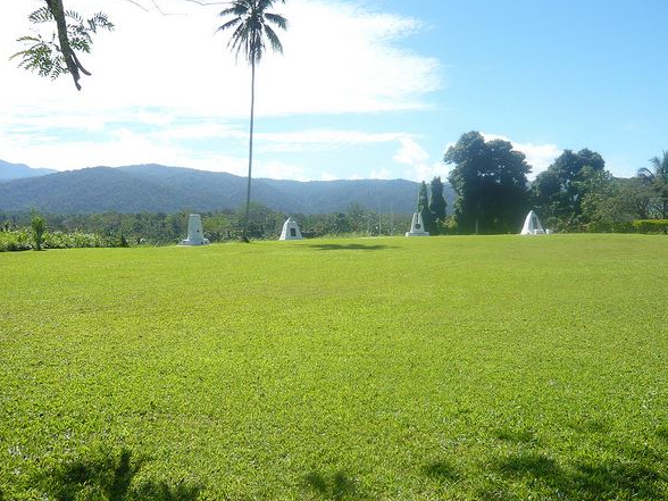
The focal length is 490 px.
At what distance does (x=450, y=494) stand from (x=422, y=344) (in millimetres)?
2969

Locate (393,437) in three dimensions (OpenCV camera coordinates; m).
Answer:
(0.43, 1.36, 3.56)

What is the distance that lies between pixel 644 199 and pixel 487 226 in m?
12.3

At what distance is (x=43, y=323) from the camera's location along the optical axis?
22.0ft

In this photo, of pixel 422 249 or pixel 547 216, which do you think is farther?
pixel 547 216

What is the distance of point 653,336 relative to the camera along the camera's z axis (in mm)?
6203

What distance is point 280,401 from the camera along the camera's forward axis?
13.7 feet

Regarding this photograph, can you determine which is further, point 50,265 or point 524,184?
point 524,184

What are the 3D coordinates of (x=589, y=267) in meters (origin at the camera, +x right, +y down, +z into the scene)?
(6.86, 0.46, 13.12)

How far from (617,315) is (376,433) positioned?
216 inches

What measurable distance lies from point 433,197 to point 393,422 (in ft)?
144

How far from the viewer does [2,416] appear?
3.83 metres

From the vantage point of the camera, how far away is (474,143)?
42.6 m

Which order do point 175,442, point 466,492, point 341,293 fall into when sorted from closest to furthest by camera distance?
1. point 466,492
2. point 175,442
3. point 341,293

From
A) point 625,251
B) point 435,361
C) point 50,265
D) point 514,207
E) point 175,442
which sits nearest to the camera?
point 175,442

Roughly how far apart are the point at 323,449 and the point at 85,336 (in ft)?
13.1

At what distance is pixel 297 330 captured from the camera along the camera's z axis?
21.5 ft

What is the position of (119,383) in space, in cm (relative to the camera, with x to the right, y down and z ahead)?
(-197, 122, 454)

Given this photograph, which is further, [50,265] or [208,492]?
[50,265]

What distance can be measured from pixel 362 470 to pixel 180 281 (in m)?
8.58

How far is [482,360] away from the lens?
5252 millimetres

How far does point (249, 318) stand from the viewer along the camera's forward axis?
23.7ft

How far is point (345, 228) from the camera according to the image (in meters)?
49.2
